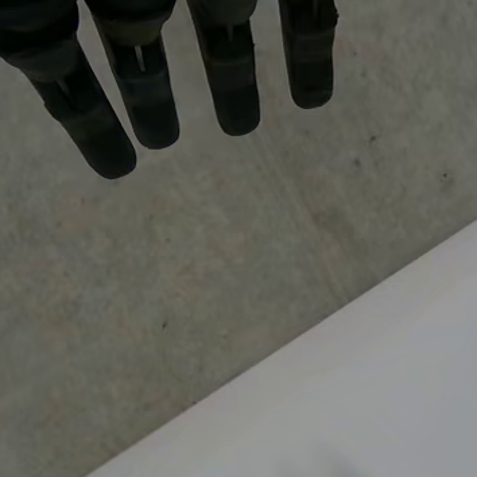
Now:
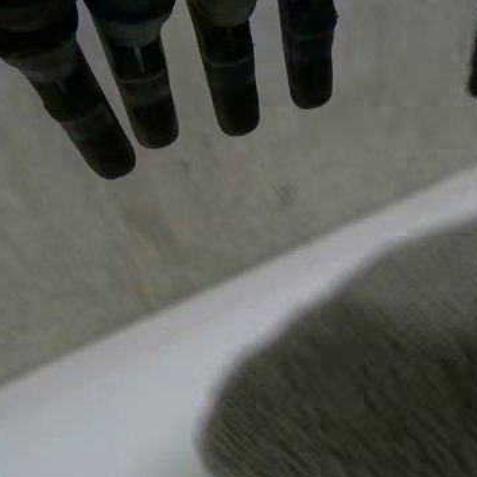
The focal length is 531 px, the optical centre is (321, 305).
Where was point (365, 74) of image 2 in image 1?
out of view
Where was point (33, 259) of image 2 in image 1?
[241, 266]
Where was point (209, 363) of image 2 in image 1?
[454, 339]
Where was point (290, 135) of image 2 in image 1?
[445, 121]
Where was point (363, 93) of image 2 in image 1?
out of view
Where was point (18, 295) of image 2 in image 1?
[232, 300]
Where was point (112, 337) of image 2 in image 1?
[314, 330]
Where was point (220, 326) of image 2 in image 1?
[436, 307]
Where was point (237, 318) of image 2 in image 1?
[451, 298]
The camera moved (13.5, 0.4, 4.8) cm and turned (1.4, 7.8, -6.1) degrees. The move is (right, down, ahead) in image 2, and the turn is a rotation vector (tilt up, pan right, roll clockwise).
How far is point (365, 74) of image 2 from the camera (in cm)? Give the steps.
Match in image 1: out of view, so can't triangulate
Depth by eye ≈ 74.1 cm
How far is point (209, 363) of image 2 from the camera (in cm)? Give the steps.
Match in image 1: (454, 339)
Lens distortion: small
With the camera's turn undone = (454, 339) rotated by (-1.4, -7.8, 6.1) degrees = (375, 361)
Parallax in x = 375 - 209 = 166 px
Pixels from centre = 375 - 321 = 54 px
Depth = (focal length * move right - pixels from centre * move ahead) / parallax = (531 * 13.5 - 54 * 4.8) / 166 = (7168.5 - 259.2) / 166 = 6909.3 / 166 = 41.6 cm
